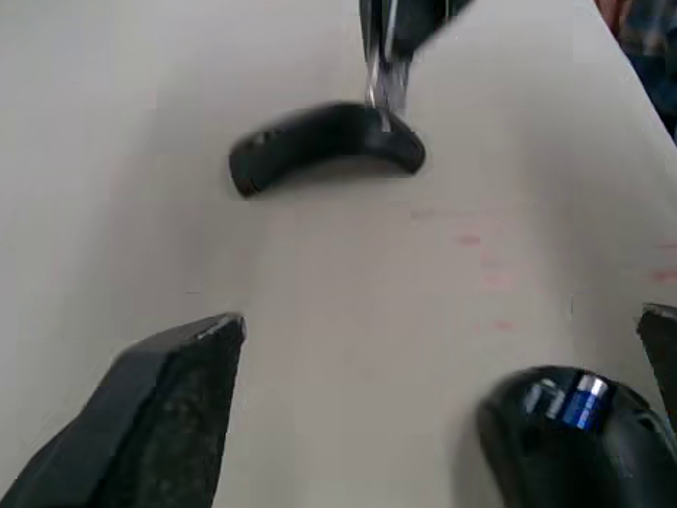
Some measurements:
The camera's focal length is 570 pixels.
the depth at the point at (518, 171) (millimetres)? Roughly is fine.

323 mm

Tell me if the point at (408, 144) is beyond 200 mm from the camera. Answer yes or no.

yes

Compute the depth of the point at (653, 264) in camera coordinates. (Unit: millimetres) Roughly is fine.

264 mm

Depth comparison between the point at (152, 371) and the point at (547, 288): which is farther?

the point at (547, 288)

